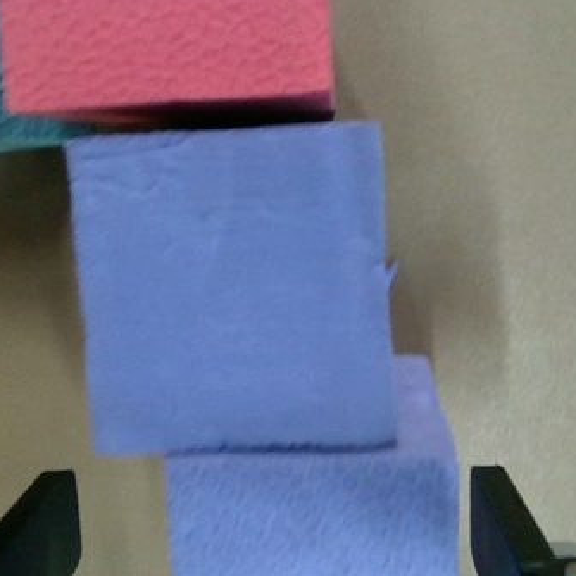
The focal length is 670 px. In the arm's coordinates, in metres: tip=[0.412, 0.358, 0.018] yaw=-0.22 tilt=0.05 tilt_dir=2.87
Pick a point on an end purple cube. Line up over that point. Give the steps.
End purple cube: at (318, 542)
Spot straight below the gripper: (275, 476)
Gap right in the picture ≈ 0.012 m
Gap up in the picture ≈ 0.006 m, ignoring height (the point only appears below the landing spot because of the viewpoint)
Picture right, in the arm's axes = (cos(yaw), sin(yaw)) = (cos(-0.22), sin(-0.22)) = (0.976, -0.218)
Picture up, in the arm's axes = (-sin(yaw), cos(yaw)) = (0.218, 0.976)
Move = gap right × picture right + gap up × picture up = 0.012 × (0.976, -0.218) + 0.006 × (0.218, 0.976) = (0.013, 0.003) m
Goal = tip + move = (0.412, 0.358) + (0.013, 0.003) = (0.425, 0.361) m
Length of the move = √(0.013² + 0.003²) = 0.013 m
Lined up before moving (within 0.02 m)? 0.013 < 0.02, so yes
